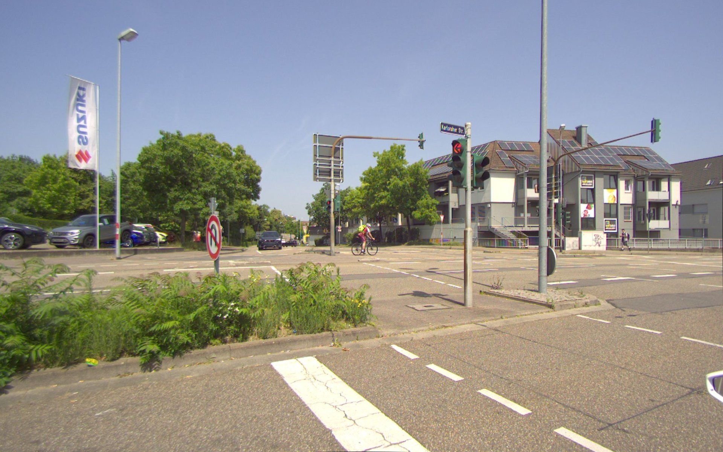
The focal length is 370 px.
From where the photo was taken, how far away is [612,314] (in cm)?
691

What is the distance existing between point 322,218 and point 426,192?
26366 mm

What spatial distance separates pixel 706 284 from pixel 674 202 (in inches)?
2197

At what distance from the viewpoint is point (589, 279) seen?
37.6 ft

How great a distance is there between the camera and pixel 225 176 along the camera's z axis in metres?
25.9

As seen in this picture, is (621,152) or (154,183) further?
(621,152)

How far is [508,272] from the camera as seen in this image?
12.9 meters

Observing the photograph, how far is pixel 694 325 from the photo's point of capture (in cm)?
605

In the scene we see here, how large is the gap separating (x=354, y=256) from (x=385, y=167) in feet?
84.8

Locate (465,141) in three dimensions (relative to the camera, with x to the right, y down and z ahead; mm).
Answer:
(1985, -1642, 7229)

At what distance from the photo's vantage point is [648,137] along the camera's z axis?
1959 centimetres

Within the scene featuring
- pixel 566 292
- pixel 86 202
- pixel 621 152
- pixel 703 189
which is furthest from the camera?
pixel 86 202

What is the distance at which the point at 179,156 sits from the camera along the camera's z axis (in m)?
24.6

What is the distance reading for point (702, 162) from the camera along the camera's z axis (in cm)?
5369

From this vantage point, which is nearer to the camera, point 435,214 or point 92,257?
point 92,257

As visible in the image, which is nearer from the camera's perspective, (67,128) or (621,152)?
(67,128)

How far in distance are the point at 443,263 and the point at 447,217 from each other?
27.9 meters

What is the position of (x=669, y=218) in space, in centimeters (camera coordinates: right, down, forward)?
(3594, -116, 4366)

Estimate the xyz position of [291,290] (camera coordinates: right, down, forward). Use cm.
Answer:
(-123, 100, 630)

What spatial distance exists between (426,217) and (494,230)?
722cm

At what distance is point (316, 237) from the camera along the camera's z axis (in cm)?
7737

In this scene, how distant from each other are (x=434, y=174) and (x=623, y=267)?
30.2 m

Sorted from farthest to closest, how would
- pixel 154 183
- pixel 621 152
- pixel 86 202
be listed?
1. pixel 86 202
2. pixel 621 152
3. pixel 154 183
